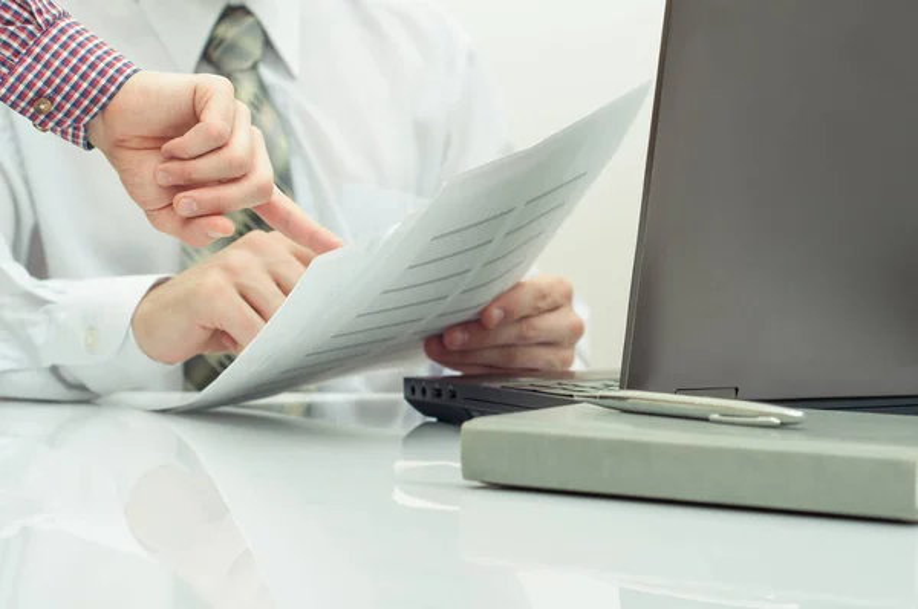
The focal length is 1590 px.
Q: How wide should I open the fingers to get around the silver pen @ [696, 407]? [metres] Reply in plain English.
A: I'd put it at 0.009 m.
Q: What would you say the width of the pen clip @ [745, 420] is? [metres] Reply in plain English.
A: I'd put it at 0.004 m.
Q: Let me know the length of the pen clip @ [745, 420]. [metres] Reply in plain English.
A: Approximately 0.035 m.
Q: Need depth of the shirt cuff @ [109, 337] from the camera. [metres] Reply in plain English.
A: Maybe 1.329 m.
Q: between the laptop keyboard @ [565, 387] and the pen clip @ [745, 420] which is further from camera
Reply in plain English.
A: The laptop keyboard is further.
